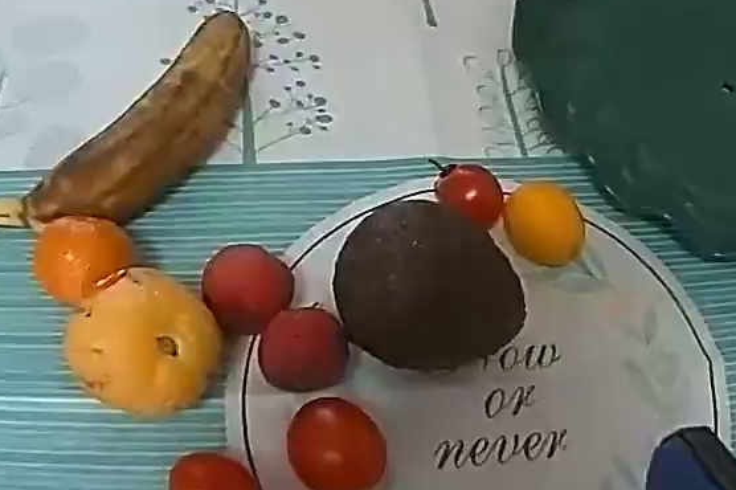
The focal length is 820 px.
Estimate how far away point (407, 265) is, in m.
0.28
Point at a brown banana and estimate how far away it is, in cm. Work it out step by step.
Position in the image: (187, 110)
Opposite edges: (112, 122), (167, 190)
Apparent span = √((167 − 112)² + (190 − 122)²) = 87 px
True span ≈ 3.7 cm
Distance from the camera = focal length × true span ÷ apparent span = 820 × 3.7 ÷ 87 = 34.9 cm
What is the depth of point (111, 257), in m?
0.30
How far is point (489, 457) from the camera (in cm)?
29.0
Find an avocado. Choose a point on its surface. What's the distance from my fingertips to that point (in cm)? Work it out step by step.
Where the fingertips would meet: at (295, 415), depth ≈ 13.1 cm
Avocado: at (422, 284), depth ≈ 27.8 cm
Forward = object depth − fingertip depth = 27.8 − 13.1 = 14.7 cm
Right of the fingertips ≈ 4.4 cm
Down from the fingertips ≈ -0.7 cm
Straight-line distance = √(forward² + right² + down²) = √(14.7² + 4.4² + (-0.7)²) = 15.4 cm
